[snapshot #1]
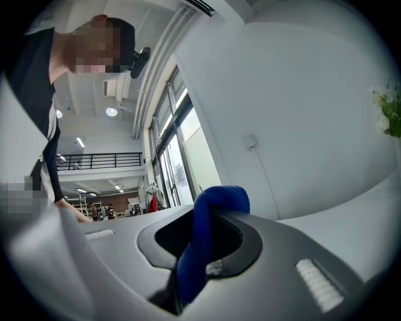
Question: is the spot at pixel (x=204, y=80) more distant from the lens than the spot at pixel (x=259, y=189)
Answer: yes

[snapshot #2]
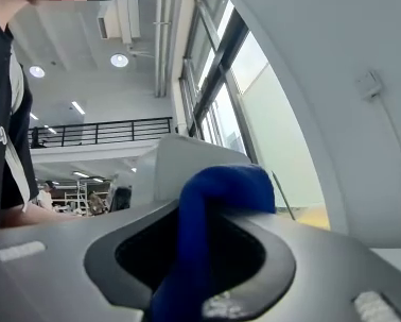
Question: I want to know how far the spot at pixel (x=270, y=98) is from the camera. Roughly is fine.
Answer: 126 centimetres

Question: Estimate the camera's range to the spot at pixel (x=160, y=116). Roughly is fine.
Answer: 529 centimetres

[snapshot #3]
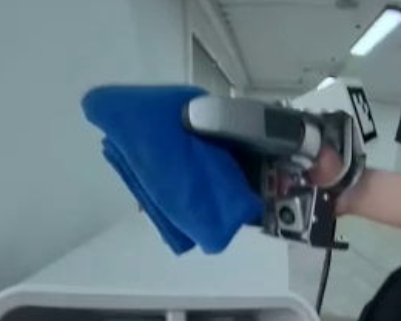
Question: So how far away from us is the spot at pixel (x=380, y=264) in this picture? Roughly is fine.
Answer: 180 centimetres

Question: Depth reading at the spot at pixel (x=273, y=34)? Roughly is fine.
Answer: 308 centimetres

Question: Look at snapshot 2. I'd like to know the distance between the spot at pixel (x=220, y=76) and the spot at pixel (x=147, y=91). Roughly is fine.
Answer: 421 centimetres

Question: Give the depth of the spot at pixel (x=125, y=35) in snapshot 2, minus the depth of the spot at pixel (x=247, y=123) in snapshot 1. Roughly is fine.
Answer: 244 centimetres

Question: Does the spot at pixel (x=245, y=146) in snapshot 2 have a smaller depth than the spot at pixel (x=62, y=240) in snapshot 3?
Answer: no

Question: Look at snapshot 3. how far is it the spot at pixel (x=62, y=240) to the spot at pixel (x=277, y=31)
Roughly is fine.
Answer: 333 centimetres

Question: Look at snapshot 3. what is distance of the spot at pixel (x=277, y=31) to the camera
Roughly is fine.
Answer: 299 centimetres

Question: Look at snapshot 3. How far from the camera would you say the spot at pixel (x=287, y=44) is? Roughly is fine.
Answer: 328 centimetres

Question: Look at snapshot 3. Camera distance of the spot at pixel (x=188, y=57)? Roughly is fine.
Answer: 196 centimetres

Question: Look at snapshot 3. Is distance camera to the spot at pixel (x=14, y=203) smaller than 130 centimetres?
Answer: yes

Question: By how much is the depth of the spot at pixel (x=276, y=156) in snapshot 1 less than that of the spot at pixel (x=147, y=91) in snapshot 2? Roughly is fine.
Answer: 477 centimetres

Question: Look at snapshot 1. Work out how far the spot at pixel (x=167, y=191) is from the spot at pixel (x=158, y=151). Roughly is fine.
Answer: 127 centimetres

